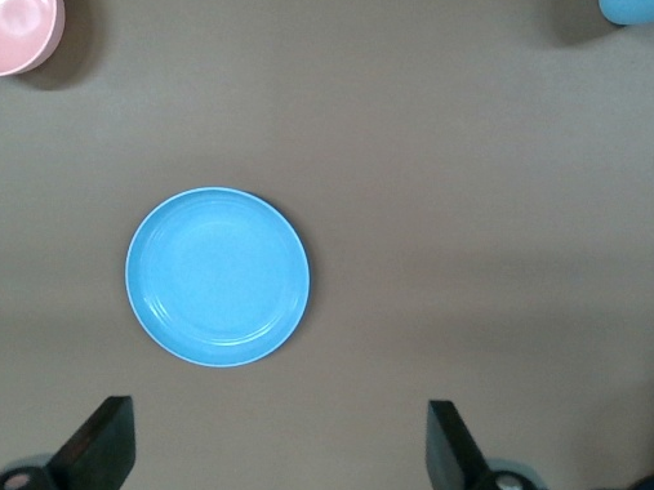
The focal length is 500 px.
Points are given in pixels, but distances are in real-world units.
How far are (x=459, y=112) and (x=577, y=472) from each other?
1.464 feet

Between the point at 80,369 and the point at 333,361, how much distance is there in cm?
29.6

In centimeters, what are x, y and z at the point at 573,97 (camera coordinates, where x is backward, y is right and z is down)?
(-52.0, 25.8, -15.5)

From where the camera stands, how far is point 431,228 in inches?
21.53

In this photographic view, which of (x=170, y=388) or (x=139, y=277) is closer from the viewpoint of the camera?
(x=139, y=277)

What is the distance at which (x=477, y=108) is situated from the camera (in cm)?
52.2

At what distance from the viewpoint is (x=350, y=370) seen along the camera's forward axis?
0.58m

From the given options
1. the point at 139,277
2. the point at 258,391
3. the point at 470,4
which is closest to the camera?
the point at 470,4

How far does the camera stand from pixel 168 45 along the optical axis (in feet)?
1.68

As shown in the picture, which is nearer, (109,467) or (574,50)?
(109,467)

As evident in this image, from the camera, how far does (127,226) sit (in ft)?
1.80

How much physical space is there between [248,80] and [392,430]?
0.43m

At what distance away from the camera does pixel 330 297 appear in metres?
0.56

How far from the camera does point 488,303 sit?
56.3 centimetres

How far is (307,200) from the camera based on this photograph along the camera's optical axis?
542mm

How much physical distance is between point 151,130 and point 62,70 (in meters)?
0.11

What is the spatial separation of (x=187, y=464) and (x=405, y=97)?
495mm

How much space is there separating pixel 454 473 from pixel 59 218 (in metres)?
0.54

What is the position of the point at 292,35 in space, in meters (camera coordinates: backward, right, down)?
(-0.509, -0.036, -0.217)

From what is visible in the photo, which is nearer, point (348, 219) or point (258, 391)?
point (348, 219)

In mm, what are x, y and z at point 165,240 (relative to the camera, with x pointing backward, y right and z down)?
(-543, -177, -5)

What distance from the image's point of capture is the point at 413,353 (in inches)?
22.61

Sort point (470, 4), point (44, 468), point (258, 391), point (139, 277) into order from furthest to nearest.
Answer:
point (258, 391), point (139, 277), point (470, 4), point (44, 468)
